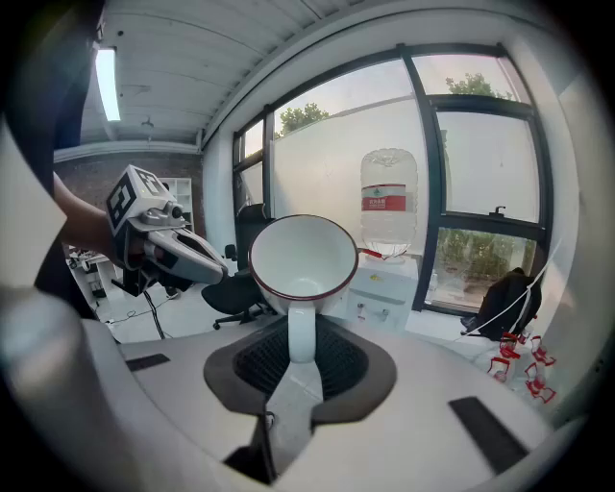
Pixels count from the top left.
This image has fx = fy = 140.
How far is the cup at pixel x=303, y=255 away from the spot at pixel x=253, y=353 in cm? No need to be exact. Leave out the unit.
8
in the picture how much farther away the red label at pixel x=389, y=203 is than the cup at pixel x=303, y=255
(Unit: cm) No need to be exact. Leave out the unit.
37
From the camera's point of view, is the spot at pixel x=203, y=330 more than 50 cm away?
yes
